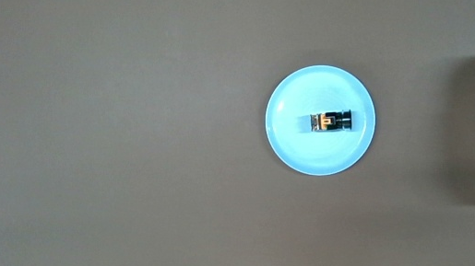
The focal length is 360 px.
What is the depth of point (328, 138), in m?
0.618
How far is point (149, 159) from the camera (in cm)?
64.6
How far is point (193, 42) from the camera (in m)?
0.614
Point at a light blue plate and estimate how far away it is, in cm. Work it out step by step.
Position in the image: (315, 89)
Edges: (320, 65), (320, 175)
Span in pixels = 175 − 65 = 110 px
True span ≈ 18.5 cm
Depth = focal length × true span / span in pixels = 360 × 18.5 / 110 = 60.5 cm
